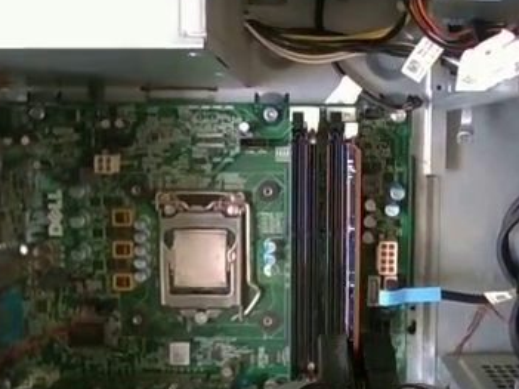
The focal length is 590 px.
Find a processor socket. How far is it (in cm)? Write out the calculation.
Position in the image: (204, 224)
Edge pixels: (201, 191), (201, 309)
Span in pixels = 309 - 191 = 118 px
Real span ≈ 6.7 cm
Distance = focal length × real span / span in pixels = 590 × 6.7 / 118 = 33.5 cm
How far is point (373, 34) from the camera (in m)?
0.329
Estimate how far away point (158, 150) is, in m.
0.331
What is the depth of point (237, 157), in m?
0.331
